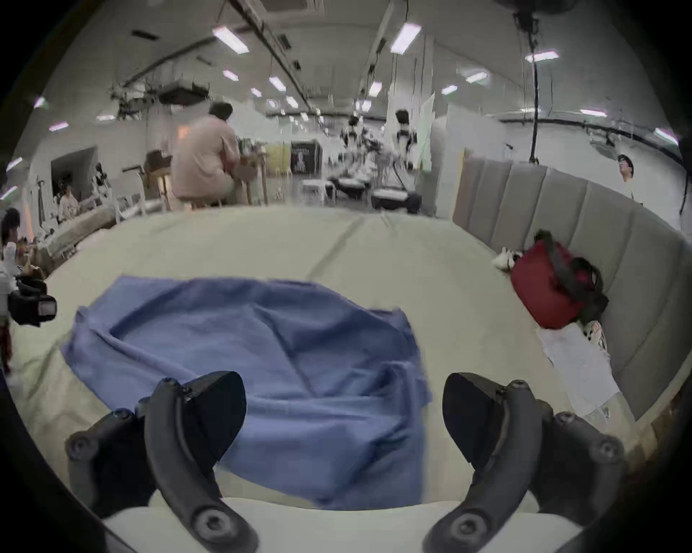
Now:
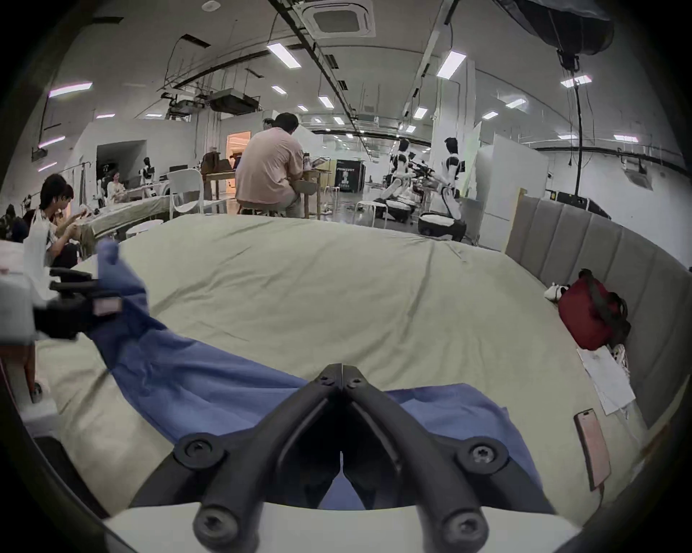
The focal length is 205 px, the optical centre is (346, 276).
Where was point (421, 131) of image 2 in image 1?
[377, 108]
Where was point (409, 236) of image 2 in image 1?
[339, 212]
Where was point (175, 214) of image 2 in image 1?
[121, 220]
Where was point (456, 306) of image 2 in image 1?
[357, 286]
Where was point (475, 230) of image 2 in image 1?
[431, 202]
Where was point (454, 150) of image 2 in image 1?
[405, 122]
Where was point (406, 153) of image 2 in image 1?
[357, 129]
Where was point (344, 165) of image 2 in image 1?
[298, 147]
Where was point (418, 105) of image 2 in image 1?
[373, 82]
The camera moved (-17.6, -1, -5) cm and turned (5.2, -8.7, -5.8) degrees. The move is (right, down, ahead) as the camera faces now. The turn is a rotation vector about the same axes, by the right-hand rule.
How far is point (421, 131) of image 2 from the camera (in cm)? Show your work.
Match in image 1: (377, 108)
Lens distortion: too large to triangulate
Depth by eye: about 595.5 cm
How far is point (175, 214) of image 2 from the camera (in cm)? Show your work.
Match in image 1: (121, 220)
Lens distortion: too large to triangulate
Depth by eye: about 138.9 cm
